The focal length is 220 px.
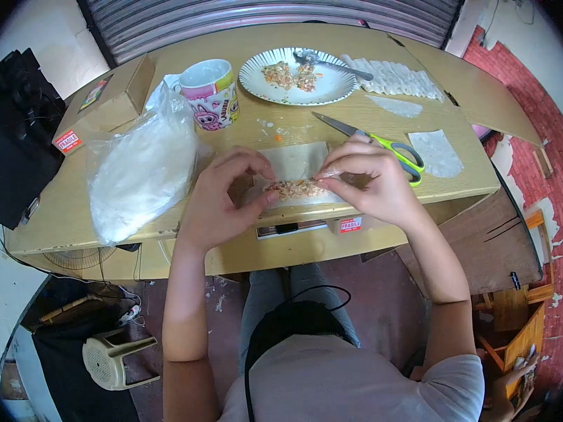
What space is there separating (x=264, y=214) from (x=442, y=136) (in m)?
0.388

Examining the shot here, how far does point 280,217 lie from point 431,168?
272 mm

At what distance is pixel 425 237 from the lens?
0.226 metres

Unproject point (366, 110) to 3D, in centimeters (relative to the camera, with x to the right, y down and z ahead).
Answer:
(15.8, -18.7, 34.6)

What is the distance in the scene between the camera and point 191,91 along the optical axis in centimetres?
24.8

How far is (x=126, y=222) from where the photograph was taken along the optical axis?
0.248 meters

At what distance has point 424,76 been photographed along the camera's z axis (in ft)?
1.287

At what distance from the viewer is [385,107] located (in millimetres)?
352

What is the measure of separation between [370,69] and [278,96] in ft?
0.770

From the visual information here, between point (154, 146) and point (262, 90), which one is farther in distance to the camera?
point (262, 90)

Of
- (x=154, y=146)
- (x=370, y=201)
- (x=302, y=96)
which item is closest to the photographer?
(x=370, y=201)

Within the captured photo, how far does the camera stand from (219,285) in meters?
1.160

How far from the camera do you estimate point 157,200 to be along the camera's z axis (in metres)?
0.257

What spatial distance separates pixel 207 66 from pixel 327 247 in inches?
25.54

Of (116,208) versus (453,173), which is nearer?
(116,208)

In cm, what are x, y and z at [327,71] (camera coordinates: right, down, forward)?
(9.7, -29.4, 37.9)

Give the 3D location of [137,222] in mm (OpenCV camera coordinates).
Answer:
(-200, 15, 252)

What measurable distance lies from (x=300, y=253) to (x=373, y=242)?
0.289m

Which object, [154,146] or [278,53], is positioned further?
[278,53]

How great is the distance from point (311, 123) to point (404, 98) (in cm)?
24.2

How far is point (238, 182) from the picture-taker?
11.19 inches

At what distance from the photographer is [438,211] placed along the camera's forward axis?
0.495m

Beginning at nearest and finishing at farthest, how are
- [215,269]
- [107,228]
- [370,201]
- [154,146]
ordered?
[370,201] → [107,228] → [154,146] → [215,269]
